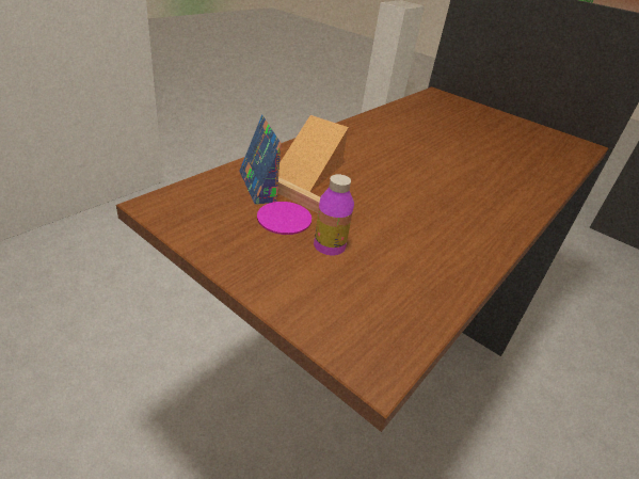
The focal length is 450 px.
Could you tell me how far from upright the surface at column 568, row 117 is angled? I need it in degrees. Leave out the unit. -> 0
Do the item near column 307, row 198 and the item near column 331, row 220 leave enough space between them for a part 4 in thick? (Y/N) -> N
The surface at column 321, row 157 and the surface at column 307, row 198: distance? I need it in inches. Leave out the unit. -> 5
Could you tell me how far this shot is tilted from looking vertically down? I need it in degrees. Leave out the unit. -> 53
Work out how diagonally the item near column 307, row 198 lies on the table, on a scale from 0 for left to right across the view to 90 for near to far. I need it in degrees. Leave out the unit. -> 36
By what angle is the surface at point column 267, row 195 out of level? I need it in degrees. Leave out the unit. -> 90
